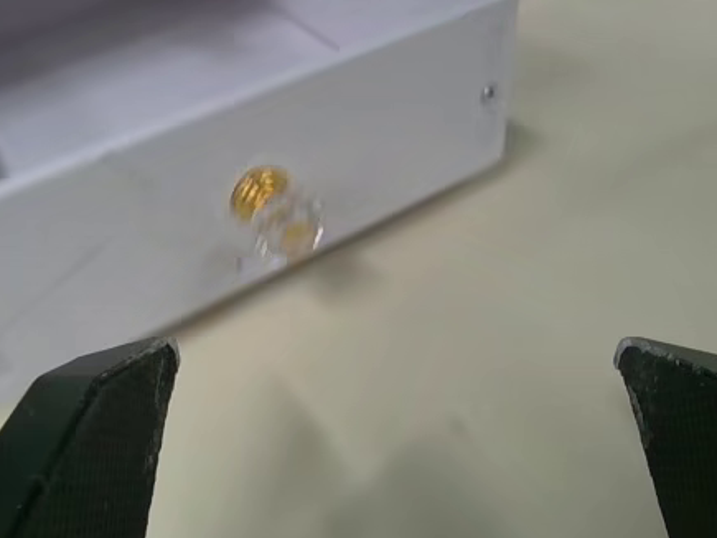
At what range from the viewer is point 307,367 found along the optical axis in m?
0.15

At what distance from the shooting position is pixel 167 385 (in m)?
0.10

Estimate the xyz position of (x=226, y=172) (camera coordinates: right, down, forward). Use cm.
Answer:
(-2.9, -2.1, 14.4)

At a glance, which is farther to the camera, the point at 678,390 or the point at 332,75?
the point at 332,75

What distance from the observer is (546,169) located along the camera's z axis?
0.20m

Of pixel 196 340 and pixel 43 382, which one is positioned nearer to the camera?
pixel 43 382

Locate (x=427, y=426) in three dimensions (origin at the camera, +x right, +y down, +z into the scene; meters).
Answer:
(0.014, 0.033, 0.136)

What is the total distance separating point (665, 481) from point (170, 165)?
0.350ft

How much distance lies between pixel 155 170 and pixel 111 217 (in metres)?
0.01

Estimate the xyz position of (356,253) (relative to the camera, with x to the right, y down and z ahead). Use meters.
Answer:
(-0.001, -0.004, 0.180)

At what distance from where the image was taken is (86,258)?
138mm

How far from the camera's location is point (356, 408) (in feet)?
0.46

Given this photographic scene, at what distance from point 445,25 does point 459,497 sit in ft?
0.34

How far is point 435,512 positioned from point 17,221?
9.8 centimetres

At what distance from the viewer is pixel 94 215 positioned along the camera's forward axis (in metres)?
0.13

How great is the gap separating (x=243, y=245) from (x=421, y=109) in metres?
0.06

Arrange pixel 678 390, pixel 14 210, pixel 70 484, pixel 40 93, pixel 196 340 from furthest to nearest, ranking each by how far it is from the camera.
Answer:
pixel 40 93
pixel 196 340
pixel 14 210
pixel 678 390
pixel 70 484

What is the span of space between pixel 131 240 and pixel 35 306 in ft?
0.08

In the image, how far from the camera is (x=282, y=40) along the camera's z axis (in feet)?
0.78

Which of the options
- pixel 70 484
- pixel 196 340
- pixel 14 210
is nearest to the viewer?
pixel 70 484

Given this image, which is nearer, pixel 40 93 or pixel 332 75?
pixel 332 75

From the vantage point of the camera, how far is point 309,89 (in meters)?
0.14

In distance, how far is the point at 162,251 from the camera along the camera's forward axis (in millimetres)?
147
